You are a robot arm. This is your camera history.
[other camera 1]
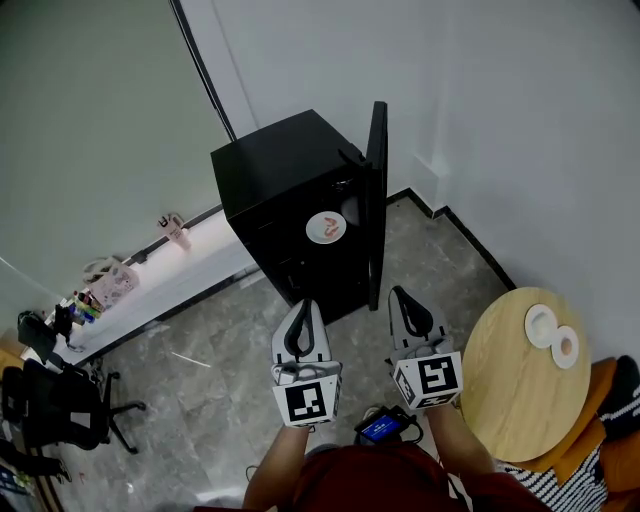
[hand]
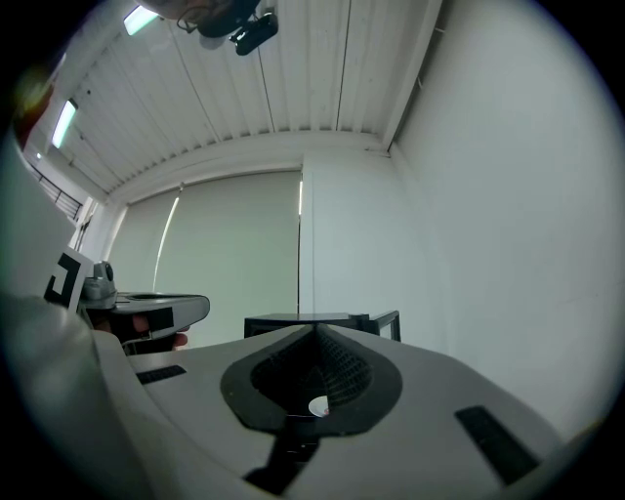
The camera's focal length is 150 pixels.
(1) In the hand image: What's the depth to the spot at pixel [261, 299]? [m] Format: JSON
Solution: {"estimate_m": 1.26}
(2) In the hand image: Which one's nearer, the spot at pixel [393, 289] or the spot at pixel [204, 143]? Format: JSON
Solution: {"estimate": "spot at pixel [393, 289]"}
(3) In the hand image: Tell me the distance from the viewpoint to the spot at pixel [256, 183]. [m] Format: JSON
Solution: {"estimate_m": 1.73}
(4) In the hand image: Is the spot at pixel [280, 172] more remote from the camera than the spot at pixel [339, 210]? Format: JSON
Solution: {"estimate": true}
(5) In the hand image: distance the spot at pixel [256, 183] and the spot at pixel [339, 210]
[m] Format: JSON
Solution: {"estimate_m": 1.17}
